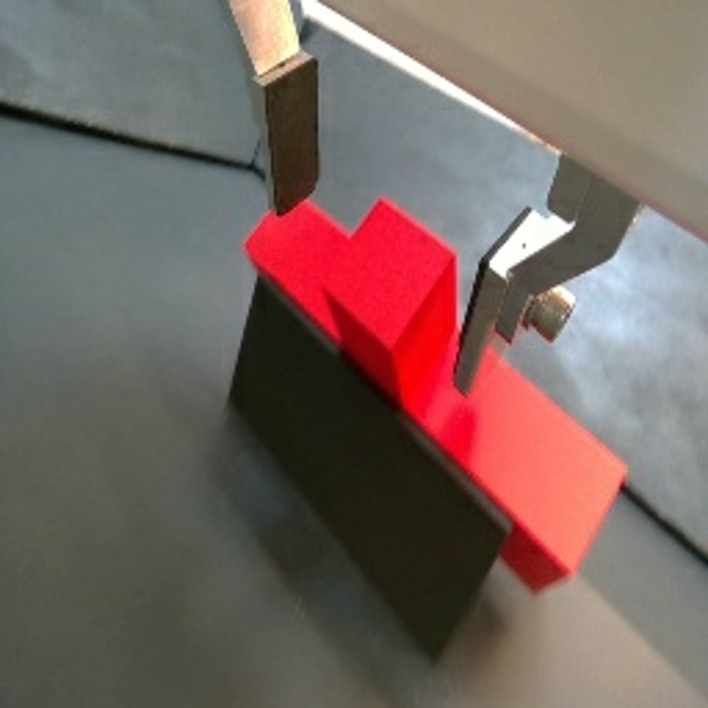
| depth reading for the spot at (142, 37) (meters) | 0.402 |
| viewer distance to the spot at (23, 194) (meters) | 0.253 |
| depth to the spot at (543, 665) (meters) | 0.167 |
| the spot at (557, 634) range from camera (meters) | 0.182 |
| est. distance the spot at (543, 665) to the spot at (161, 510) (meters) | 0.150 |
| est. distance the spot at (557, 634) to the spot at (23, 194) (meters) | 0.330 |
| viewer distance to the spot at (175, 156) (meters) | 0.429 |
